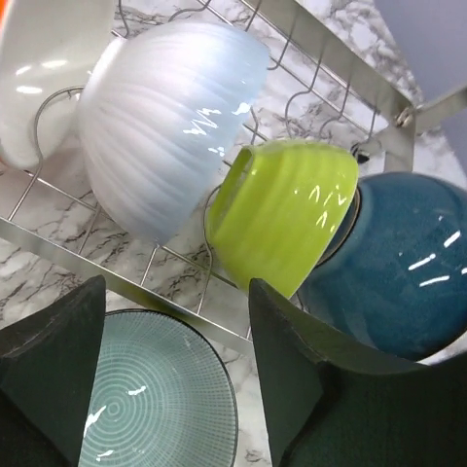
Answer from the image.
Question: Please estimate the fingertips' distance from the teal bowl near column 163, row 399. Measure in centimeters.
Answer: 10.6

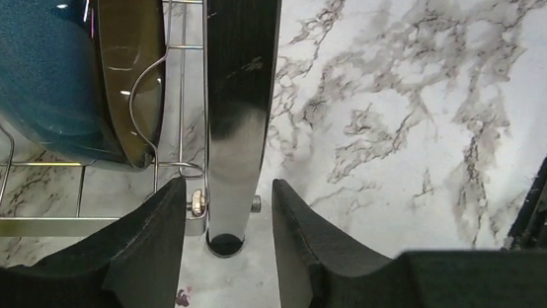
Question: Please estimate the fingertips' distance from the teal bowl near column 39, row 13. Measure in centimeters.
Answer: 8.9

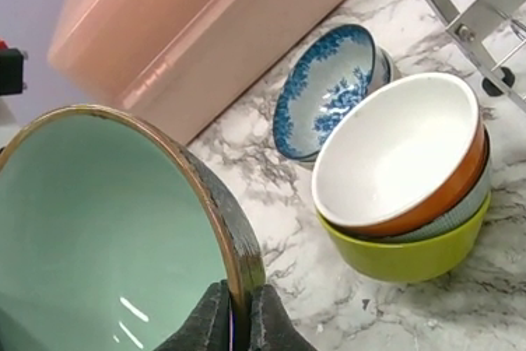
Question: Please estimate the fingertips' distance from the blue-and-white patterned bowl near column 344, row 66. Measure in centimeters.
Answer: 37.0

